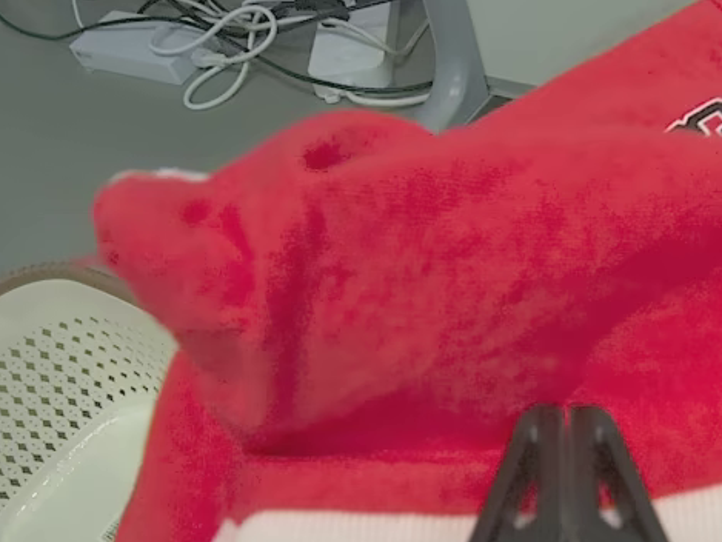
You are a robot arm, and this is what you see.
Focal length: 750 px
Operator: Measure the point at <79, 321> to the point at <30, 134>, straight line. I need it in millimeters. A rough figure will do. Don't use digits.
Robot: Four hundred sixty-five millimetres
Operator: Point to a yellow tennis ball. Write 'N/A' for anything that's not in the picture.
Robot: N/A
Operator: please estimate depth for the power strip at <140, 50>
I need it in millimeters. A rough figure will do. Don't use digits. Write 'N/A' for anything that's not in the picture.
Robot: One thousand thirty-four millimetres
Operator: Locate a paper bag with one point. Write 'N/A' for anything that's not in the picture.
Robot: N/A
